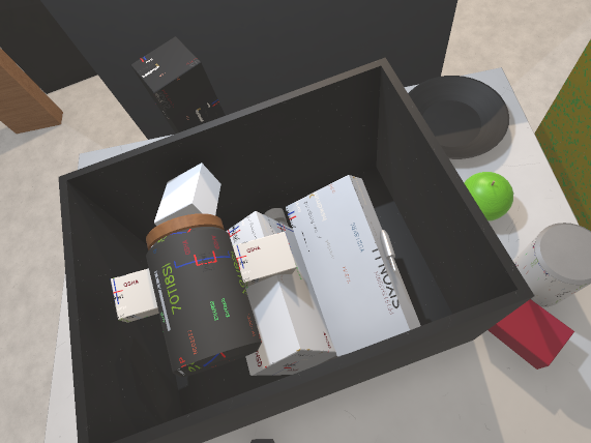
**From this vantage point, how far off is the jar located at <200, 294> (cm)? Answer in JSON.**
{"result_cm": 38.6}

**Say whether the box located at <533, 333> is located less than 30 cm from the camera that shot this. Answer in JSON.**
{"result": false}

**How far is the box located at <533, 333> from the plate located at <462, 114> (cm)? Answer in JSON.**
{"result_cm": 36.2}

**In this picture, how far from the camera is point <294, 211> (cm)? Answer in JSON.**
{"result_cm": 50.4}

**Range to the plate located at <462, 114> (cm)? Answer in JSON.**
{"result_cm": 69.1}

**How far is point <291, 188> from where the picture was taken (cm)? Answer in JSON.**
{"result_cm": 64.9}

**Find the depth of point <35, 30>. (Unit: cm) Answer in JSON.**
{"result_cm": 163.6}

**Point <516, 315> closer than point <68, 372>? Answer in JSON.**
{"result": true}

